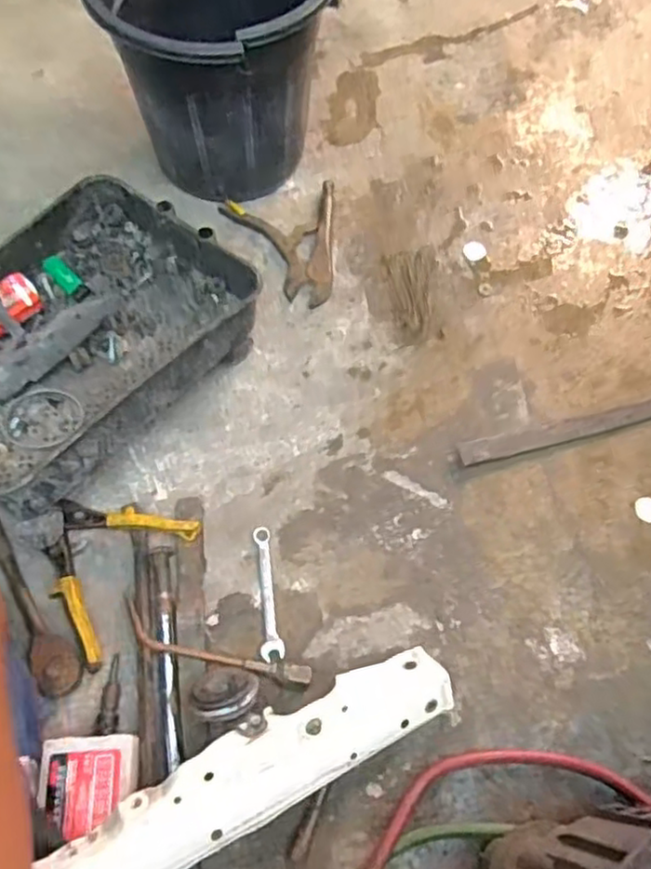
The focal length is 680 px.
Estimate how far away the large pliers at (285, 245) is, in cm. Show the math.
Edges: (324, 181), (324, 303)
Real span across the line of sight ≈ 17.2 cm
Span in pixels = 303 − 181 = 122 px
Depth = focal length × real span ÷ span in pixels = 680 × 17.2 ÷ 122 = 95.9 cm
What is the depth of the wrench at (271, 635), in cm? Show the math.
Edges: (265, 527), (272, 663)
Real span across the line of sight ≈ 14.9 cm
Span in pixels = √((272 − 265)² + (663 − 527)²) = 136 px
Depth = focal length × real span ÷ span in pixels = 680 × 14.9 ÷ 136 = 74.5 cm
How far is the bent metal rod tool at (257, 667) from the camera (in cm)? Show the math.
Edges: (129, 615), (310, 683)
Real span across the line of sight ≈ 20.1 cm
Span in pixels = √((310 − 129)² + (683 − 615)²) = 193 px
Depth = focal length × real span ÷ span in pixels = 680 × 20.1 ÷ 193 = 70.8 cm
